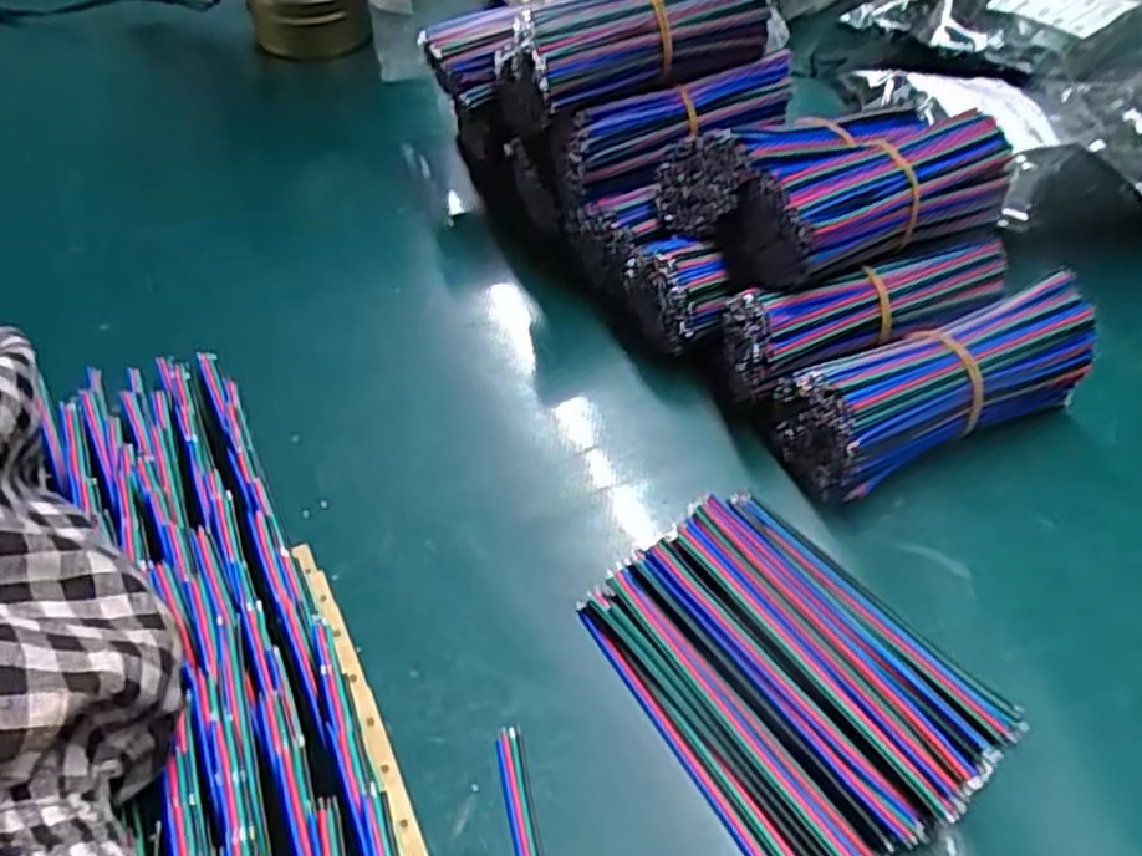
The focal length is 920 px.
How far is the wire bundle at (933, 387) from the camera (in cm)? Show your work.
Opposite edges: (777, 455), (1096, 328)
Real size ≈ 11.2 cm
Size in the image = √((1096 - 777)² + (455 - 328)²) = 343 px
Distance = focal length · real size / size in the image = 920 · 11.2 / 343 = 30.0 cm
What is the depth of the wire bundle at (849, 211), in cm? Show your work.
Opposite edges: (724, 246), (1012, 158)
Real size ≈ 10.3 cm
Size in the image = √((1012 - 724)² + (246 - 158)²) = 301 px
Distance = focal length · real size / size in the image = 920 · 10.3 / 301 = 31.5 cm
